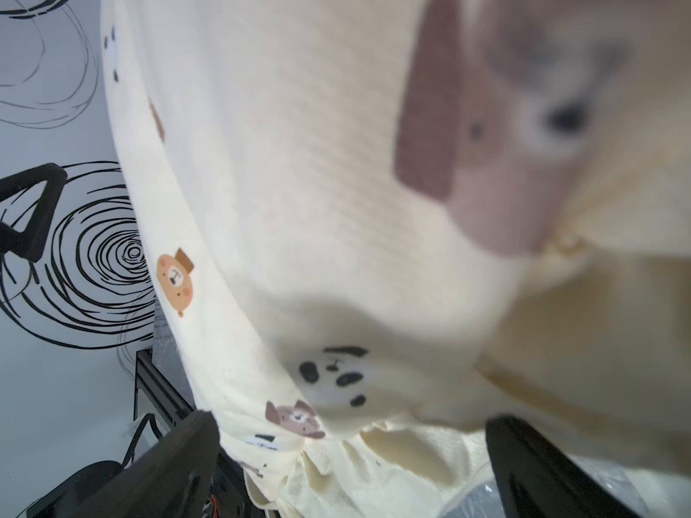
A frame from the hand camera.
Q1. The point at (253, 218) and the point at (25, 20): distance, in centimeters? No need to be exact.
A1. Roughly 64cm

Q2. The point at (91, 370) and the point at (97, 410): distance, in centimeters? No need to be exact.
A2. Roughly 8cm

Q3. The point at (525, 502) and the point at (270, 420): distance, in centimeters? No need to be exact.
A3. Roughly 11cm

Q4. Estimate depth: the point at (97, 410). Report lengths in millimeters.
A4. Roughly 554mm

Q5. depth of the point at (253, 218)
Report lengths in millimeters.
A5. Roughly 67mm

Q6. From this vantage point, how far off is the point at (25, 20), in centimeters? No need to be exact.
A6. Roughly 42cm

